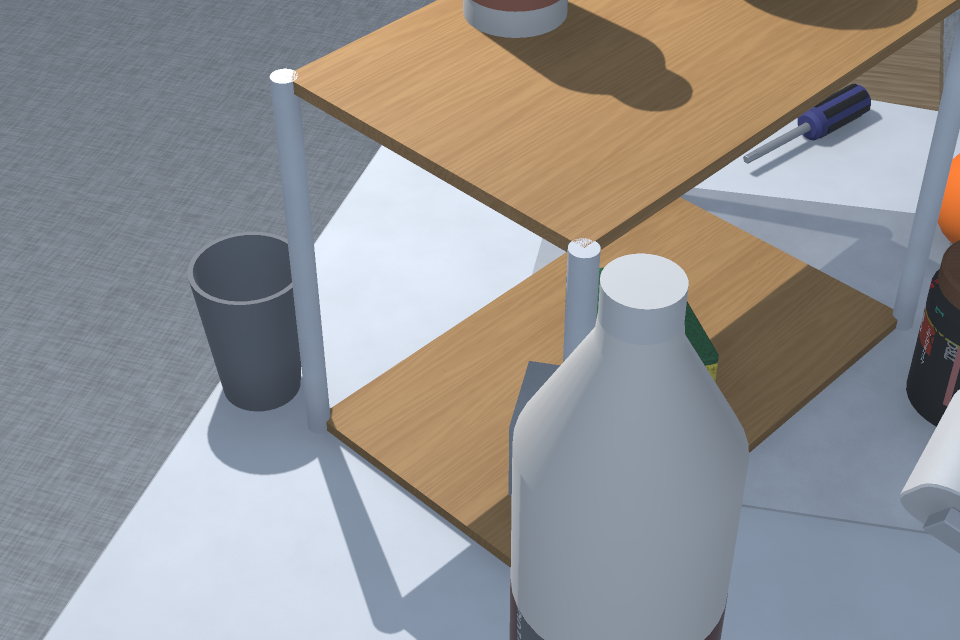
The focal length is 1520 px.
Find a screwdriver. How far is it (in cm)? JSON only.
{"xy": [822, 118], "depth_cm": 111.6}
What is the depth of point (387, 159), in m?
1.12
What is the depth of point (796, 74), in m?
0.75
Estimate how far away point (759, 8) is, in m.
0.80
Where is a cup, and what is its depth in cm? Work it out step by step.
Pixel: (249, 328)
Edges: (235, 234), (254, 410)
Apparent size = √((254 − 235)² + (410 − 234)²) = 177 px
Physical size ≈ 10.6 cm
Depth = focal length × physical size ÷ apparent size = 1520 × 10.6 ÷ 177 = 91.0 cm
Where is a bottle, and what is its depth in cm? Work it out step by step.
Pixel: (627, 477)
Edges: (512, 445), (748, 449)
Apparent size = √((748 − 512)² + (449 − 445)²) = 236 px
Physical size ≈ 8.7 cm
Depth = focal length × physical size ÷ apparent size = 1520 × 8.7 ÷ 236 = 56.0 cm
